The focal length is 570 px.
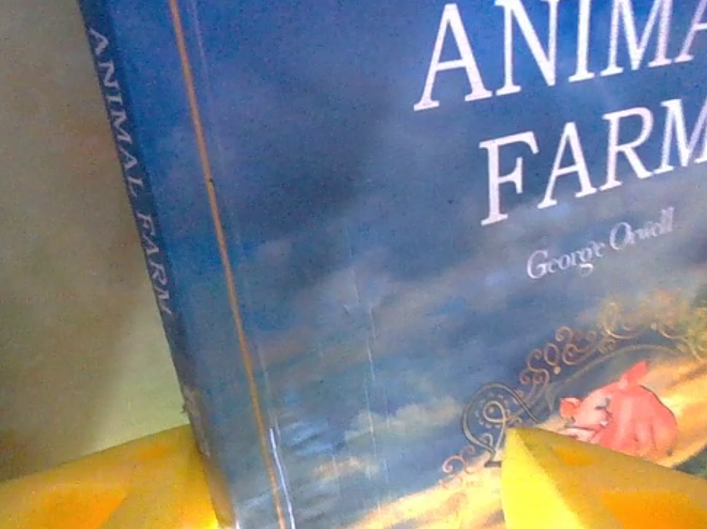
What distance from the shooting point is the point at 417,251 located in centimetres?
8.6

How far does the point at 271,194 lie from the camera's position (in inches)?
2.91

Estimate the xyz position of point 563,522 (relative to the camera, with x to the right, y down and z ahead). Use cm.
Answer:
(2.5, 3.1, 7.0)

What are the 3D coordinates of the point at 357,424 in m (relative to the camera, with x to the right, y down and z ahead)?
(0.001, 0.026, 0.093)

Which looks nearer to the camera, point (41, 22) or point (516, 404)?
point (41, 22)

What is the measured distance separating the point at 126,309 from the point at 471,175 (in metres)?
0.056

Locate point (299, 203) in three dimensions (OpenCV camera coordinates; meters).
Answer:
(-0.007, -0.008, 0.076)

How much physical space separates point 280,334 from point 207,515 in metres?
0.032

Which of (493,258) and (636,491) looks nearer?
(636,491)

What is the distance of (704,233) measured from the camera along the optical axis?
0.363 ft

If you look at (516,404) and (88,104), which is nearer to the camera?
(88,104)

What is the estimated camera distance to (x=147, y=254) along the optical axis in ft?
0.243

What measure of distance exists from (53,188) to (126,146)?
17 mm

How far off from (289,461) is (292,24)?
0.063 metres

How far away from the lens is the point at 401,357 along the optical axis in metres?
0.092

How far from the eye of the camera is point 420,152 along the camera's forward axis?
0.080m

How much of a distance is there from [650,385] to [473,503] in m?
0.046

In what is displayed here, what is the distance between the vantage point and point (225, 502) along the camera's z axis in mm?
88

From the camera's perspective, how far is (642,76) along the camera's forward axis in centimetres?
9.1

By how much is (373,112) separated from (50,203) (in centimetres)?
4.6

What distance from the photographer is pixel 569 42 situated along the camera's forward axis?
83 mm
